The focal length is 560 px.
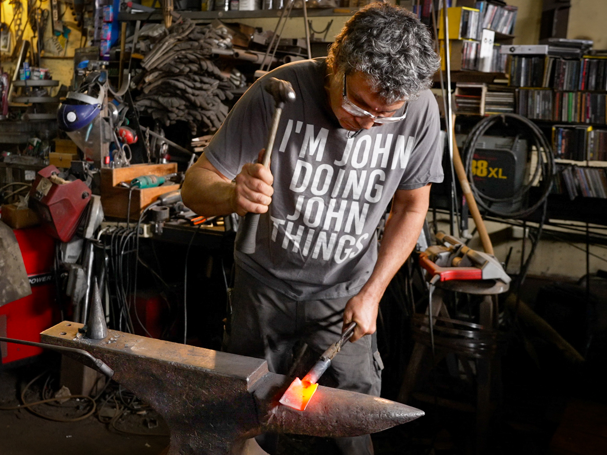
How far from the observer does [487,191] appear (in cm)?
318

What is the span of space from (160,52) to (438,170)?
2386 mm

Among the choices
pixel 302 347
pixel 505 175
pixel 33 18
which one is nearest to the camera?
pixel 302 347

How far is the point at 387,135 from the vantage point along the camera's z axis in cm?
149

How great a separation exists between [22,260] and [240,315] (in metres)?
1.76

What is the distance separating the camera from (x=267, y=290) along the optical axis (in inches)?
61.6

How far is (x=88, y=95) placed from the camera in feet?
10.0

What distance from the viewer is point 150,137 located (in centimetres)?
361

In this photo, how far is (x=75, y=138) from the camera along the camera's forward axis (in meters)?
3.15

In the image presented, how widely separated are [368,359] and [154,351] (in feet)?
2.16

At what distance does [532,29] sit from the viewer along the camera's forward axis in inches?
166

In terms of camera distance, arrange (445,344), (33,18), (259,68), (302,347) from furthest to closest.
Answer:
(33,18)
(259,68)
(445,344)
(302,347)

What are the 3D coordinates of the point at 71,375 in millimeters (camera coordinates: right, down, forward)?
(-1218, 781, 2986)

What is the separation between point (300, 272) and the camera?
154cm

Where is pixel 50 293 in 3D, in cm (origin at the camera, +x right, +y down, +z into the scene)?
(-139, 36, 313)

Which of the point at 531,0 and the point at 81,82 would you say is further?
the point at 531,0

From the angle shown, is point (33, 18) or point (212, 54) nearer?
point (212, 54)

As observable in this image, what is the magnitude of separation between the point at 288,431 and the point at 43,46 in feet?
18.5

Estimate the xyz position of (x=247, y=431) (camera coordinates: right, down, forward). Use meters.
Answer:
(-0.11, 0.41, 1.14)

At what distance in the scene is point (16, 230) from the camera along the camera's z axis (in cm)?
295

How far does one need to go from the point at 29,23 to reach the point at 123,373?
5586 millimetres

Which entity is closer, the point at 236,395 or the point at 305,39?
the point at 236,395

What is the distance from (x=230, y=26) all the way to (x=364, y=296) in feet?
9.65
